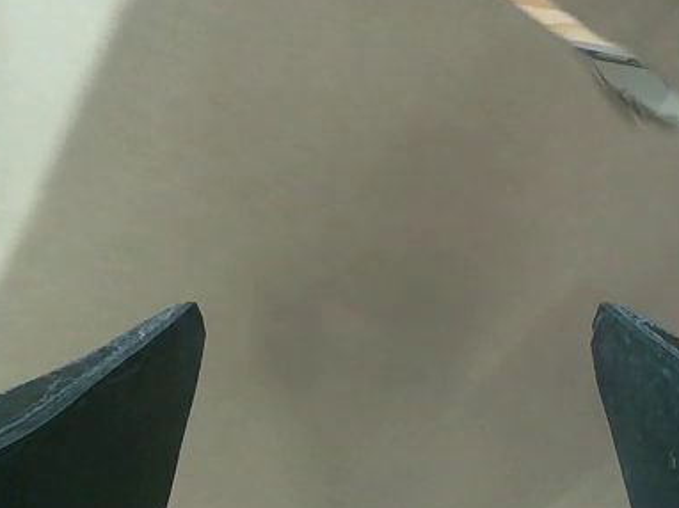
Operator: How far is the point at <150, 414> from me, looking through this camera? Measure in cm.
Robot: 12.4 centimeters
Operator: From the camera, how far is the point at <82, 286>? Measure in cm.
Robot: 17.8 centimeters
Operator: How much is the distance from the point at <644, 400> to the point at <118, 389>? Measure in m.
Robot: 0.085 meters
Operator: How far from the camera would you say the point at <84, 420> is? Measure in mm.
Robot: 100 millimeters
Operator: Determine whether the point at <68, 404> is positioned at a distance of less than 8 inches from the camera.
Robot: Yes
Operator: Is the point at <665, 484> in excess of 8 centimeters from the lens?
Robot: Yes
